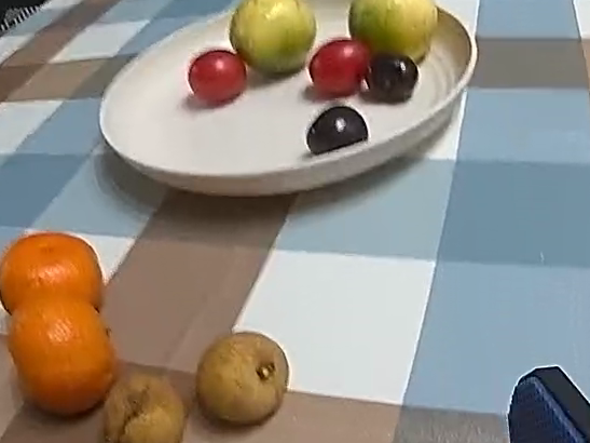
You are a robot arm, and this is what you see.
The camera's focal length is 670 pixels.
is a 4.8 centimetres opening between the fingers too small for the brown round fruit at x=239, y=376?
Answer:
No
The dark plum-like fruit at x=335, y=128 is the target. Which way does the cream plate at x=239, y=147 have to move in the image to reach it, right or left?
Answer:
Right
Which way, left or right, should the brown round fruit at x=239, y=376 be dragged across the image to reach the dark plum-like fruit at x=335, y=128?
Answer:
Right
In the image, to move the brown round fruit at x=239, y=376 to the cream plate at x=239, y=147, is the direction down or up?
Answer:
Up
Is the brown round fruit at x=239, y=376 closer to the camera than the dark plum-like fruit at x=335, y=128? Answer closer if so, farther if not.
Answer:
Closer
